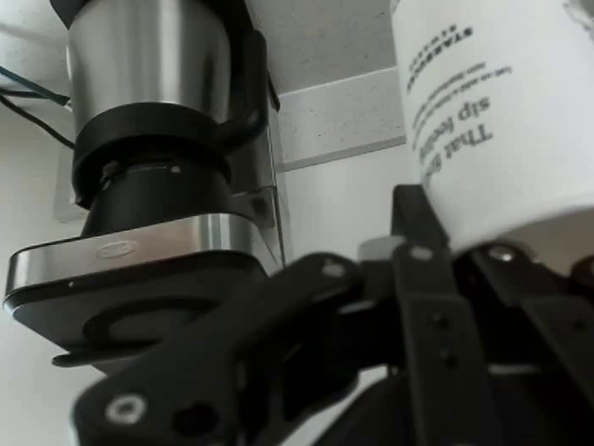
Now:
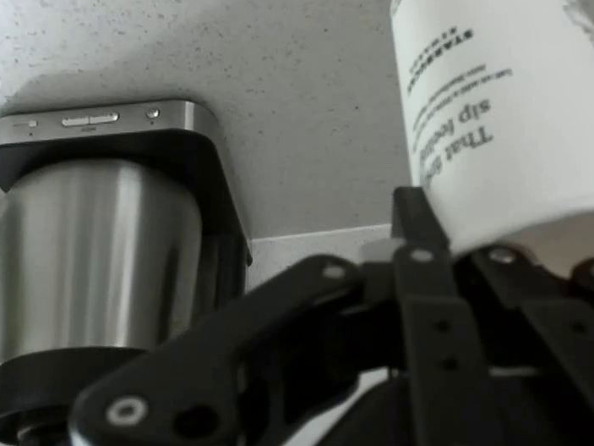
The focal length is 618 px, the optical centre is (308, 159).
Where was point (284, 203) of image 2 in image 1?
[301, 47]
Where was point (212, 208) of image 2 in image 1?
[237, 31]
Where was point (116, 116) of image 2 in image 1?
out of view
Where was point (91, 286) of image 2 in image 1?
[145, 73]
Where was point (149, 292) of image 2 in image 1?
[191, 78]
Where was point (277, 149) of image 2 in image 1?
out of view
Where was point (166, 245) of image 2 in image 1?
[201, 49]
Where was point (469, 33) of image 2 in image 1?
moved
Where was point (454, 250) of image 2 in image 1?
on the gripper
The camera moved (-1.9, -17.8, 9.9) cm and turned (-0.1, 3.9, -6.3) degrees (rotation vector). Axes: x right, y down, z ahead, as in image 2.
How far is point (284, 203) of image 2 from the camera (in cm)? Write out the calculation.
In image 1: (301, 47)
Lens distortion: small
With the camera's turn undone = (301, 47) rotated by (0.1, -3.9, 6.3) degrees = (271, 43)
Disparity in y = 43 - 203 = -160 px
Pixels from centre = 43 - 159 = -116 px
Depth = (focal length * move down - pixels from centre * move ahead) / disparity = (618 * (-17.8) - (-116) * 9.9) / (-160) = (-11000.4 - (-1148.4)) / (-160) = -9852 / (-160) = 61.6 cm
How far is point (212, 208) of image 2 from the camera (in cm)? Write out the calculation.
In image 1: (237, 31)
Lens distortion: small
With the camera's turn undone = (237, 31) rotated by (0.1, -3.9, 6.3) degrees = (209, 19)
Disparity in y = 19 - 208 = -189 px
Pixels from centre = 19 - 159 = -140 px
Depth = (focal length * move down - pixels from centre * move ahead) / disparity = (618 * (-17.8) - (-140) * 9.9) / (-189) = (-11000.4 - (-1386)) / (-189) = -9614.4 / (-189) = 50.9 cm
